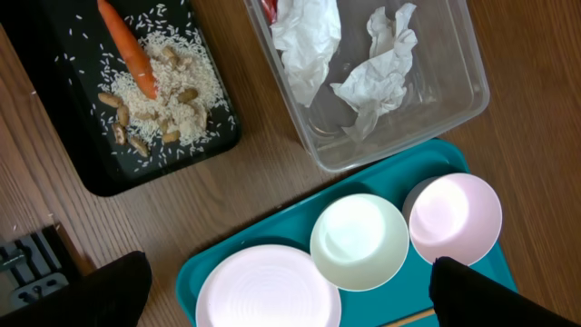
Ignoring sideways offset, the carrot at column 133, row 55 is ahead of the fingertips along the gripper's pointing direction by 0.269 metres.
For pointing at the black tray at column 37, row 21, the required shift in the wrist image is up.
The left/right gap between the gripper fingers and the carrot at column 133, row 55 measures 0.173 metres to the left.
The axial distance from the jaws to the black tray at column 37, row 21 is 0.294 metres.
